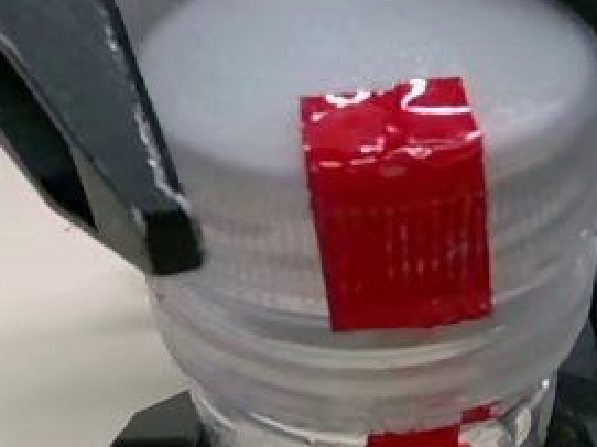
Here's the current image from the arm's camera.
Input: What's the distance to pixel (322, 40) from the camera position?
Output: around 0.066 metres
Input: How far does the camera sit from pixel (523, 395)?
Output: around 0.065 metres
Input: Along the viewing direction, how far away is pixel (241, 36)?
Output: around 0.069 metres
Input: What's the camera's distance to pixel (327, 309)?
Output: around 0.061 metres
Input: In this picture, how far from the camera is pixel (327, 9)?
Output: around 0.068 metres
